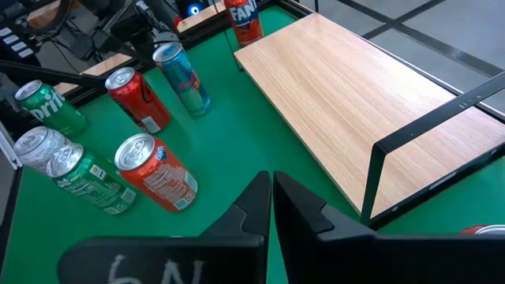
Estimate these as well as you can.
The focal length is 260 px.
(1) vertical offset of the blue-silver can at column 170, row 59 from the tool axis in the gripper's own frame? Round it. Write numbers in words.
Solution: Four centimetres up
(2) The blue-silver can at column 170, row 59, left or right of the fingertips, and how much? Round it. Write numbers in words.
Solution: Fourteen centimetres to the left
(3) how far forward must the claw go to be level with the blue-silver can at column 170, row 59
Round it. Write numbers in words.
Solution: Thirty-three centimetres
